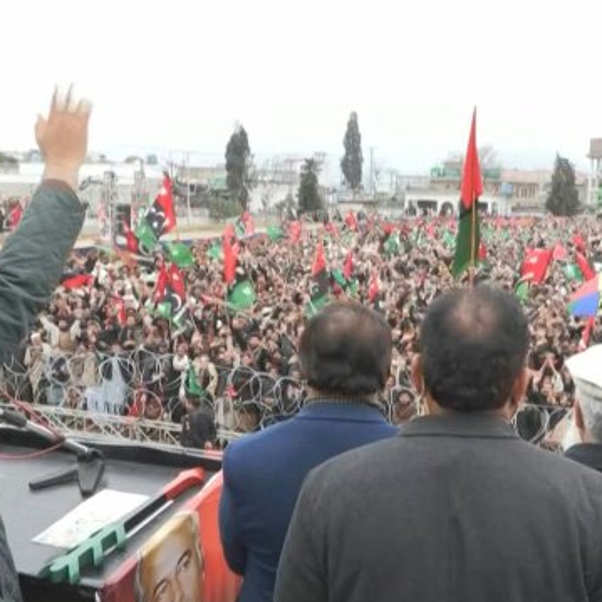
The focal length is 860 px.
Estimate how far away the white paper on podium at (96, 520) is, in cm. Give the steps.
Endpoints: (32, 541), (150, 497)
Physical size: about 36.5 cm
Size in the image = sqrt((150 - 32)^2 + (541 - 497)^2) = 126 px
Distance = focal length * physical size / size in the image = 860 * 36.5 / 126 = 249.1 cm
